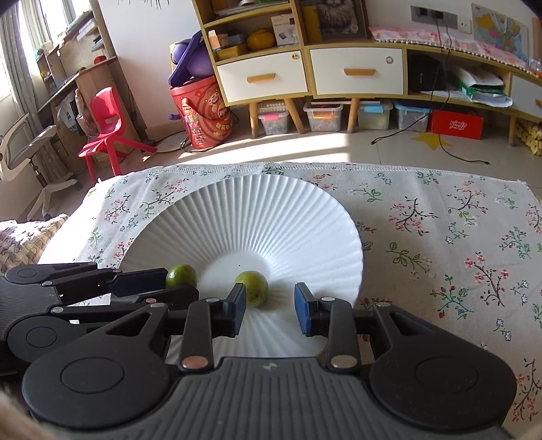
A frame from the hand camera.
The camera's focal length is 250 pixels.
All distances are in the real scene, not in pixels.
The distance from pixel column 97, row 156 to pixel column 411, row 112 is 178 cm.
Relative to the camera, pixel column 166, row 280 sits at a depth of 18 cm.
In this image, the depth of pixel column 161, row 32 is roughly 97 cm.
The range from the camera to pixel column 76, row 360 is 4 cm.
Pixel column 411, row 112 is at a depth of 88 cm.
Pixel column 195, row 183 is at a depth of 34 cm.
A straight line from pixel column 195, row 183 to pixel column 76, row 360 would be 32 cm long.
